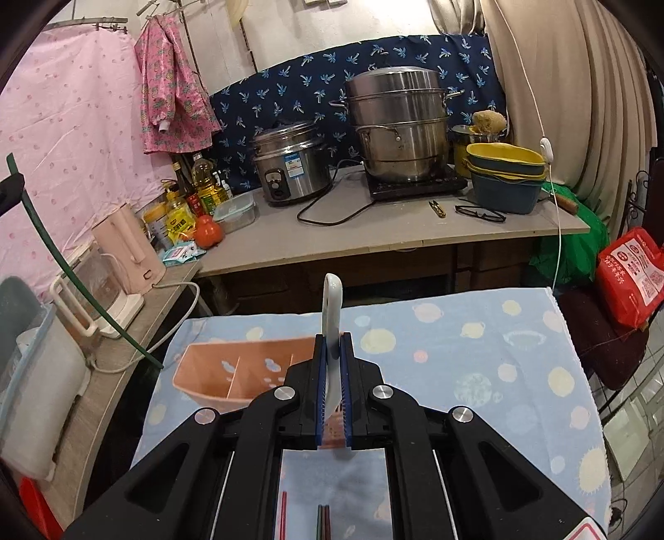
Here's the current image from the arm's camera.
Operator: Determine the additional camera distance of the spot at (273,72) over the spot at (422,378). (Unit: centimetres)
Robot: Approximately 43.6 centimeters.
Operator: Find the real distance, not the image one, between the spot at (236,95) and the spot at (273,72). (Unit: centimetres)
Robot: Approximately 18.8 centimeters.
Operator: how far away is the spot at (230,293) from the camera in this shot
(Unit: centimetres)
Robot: Approximately 83.6 centimeters.
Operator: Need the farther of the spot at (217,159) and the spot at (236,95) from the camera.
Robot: The spot at (217,159).
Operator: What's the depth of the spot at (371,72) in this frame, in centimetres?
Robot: Approximately 49.0 centimeters.
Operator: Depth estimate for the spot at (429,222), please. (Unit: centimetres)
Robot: Approximately 56.4 centimeters.
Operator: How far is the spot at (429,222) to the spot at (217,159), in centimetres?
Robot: Approximately 100.9 centimeters.
